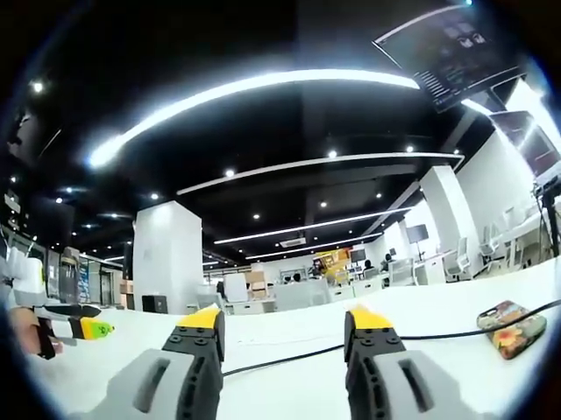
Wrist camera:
Okay, the point at (237, 135) versus the point at (205, 212): which one's closer to the camera?
That's the point at (237, 135).
Tell me the distance from the viewpoint to the point at (286, 77). Roughly is fine.
1.3 meters.
Which has more distance from the camera: the point at (434, 146) or the point at (382, 248)?
the point at (382, 248)
Is the point at (150, 179) located more distant from the camera compared to the point at (205, 260)? Reply YES or NO.
NO
Determine the distance from the point at (205, 212) to the point at (434, 146). Roughly is fine.
It comes to 5.4 meters.
Report the point-to-point distance between the point at (286, 77) and the point at (205, 260). Roughly is fine.
Looks like 5.0 meters.
